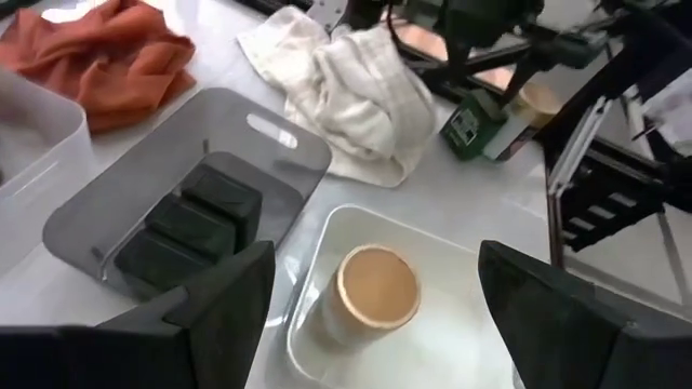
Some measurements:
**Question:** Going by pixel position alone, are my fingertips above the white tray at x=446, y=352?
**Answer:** Yes

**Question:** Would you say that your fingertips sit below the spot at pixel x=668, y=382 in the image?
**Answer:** No

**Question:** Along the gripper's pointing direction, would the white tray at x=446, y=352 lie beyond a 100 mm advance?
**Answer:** Yes

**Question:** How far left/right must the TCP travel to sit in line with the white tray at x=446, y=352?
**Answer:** Right 8.4 cm

